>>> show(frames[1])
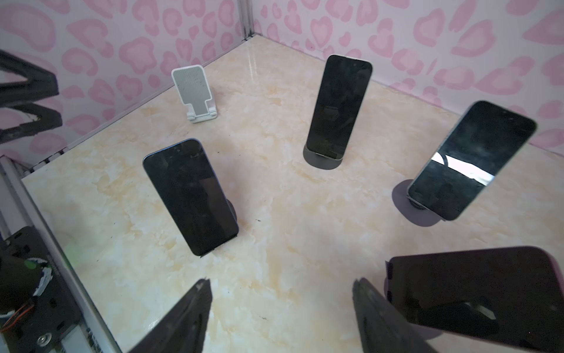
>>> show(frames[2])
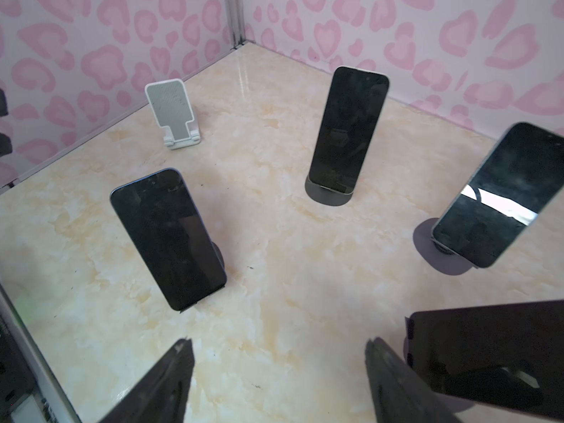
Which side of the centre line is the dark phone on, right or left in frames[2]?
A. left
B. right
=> A.
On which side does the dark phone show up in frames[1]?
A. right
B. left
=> B.
